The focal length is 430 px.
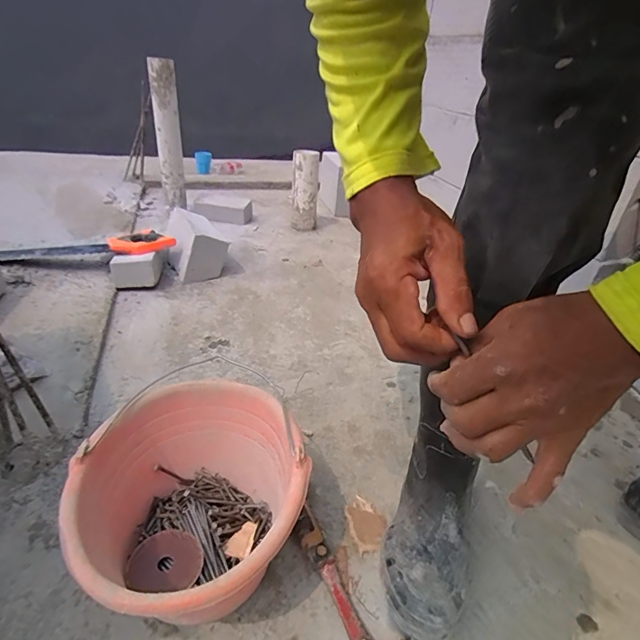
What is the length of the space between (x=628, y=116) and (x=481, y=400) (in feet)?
0.664

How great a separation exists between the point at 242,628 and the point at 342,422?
329 mm

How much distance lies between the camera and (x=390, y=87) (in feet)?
1.041

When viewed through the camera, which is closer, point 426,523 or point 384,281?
point 384,281

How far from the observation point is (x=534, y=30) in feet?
0.951

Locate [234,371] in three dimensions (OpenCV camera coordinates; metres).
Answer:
(-0.169, 0.102, 0.847)

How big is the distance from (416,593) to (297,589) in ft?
0.444

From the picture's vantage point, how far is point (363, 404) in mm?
759

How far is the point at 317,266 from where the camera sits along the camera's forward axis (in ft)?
4.313

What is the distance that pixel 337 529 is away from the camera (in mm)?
559

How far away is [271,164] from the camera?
7.706 feet

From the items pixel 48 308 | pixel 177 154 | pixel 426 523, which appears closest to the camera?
pixel 426 523

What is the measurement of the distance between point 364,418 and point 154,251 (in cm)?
69.8

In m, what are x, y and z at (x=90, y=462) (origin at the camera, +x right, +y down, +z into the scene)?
(-0.225, 0.139, 0.422)

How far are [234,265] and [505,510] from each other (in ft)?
3.043

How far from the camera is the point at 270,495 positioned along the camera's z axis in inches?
21.06

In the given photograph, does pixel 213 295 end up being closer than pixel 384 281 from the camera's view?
No

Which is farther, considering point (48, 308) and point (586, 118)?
point (48, 308)

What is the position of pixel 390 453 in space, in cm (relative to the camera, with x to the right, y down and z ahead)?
(10.9, 20.9, 67.1)

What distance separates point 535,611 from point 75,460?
1.756 ft

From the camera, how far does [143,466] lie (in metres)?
0.511

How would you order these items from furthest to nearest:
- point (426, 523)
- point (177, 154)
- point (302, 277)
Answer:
point (177, 154), point (302, 277), point (426, 523)

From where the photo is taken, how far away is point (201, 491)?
0.543 meters
